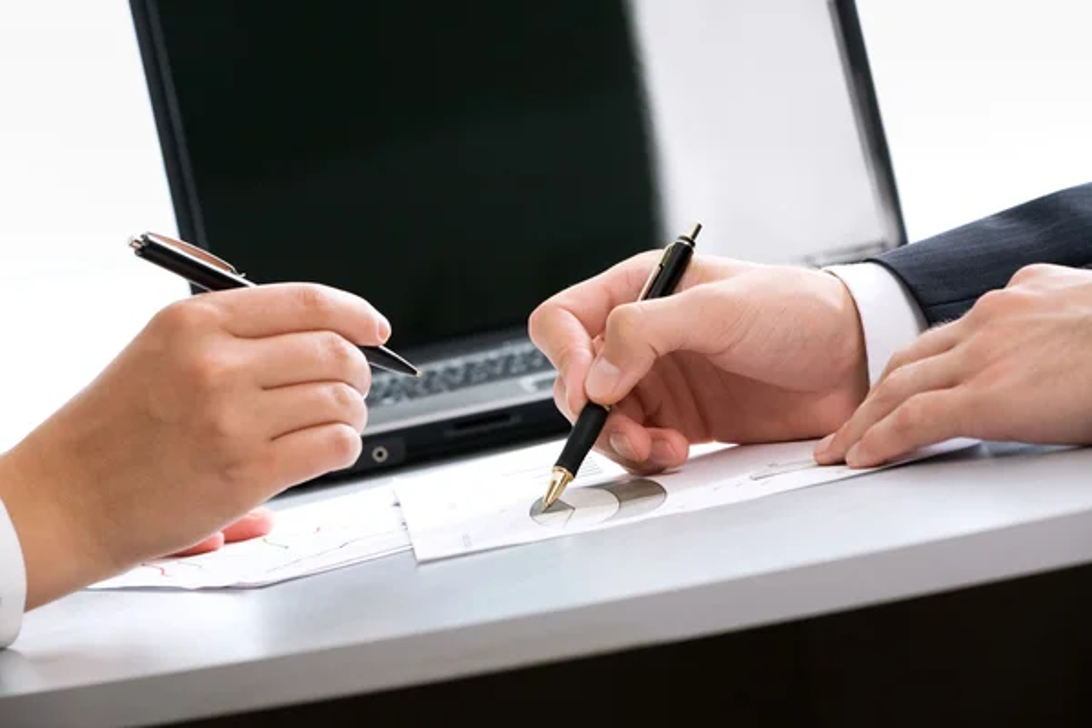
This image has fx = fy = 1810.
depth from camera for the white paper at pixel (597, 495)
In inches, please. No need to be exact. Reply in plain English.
It's about 29 inches away.

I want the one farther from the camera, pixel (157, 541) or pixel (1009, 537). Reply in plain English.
Pixel (157, 541).

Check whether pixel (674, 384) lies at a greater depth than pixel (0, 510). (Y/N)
Y

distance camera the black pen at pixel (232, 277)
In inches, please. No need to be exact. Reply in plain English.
Somewhere near 29 inches.

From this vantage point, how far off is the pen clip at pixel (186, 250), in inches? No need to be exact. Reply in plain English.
About 29 inches.

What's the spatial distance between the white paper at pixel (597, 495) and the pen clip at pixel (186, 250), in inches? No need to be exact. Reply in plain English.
approx 8 inches

